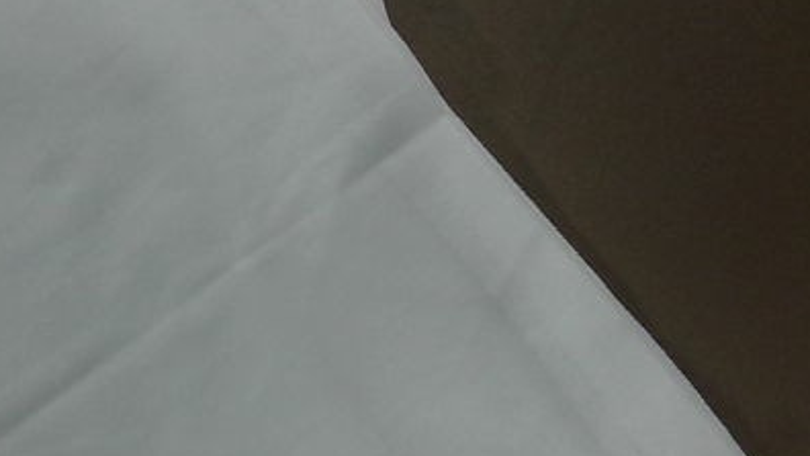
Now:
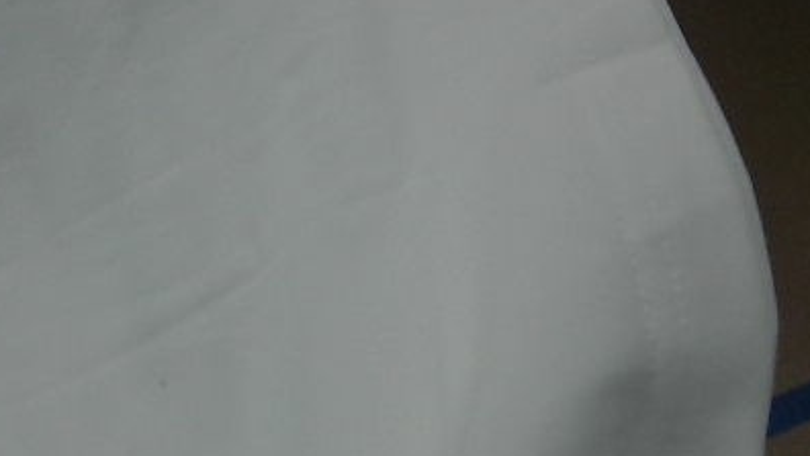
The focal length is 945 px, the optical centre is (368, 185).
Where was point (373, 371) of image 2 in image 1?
out of view
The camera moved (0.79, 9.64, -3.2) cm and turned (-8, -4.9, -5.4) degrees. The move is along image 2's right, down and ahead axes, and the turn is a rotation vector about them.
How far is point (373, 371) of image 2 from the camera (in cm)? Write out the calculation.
Same point in image 1: out of view, so can't triangulate
Depth by eye ~ 22.5 cm
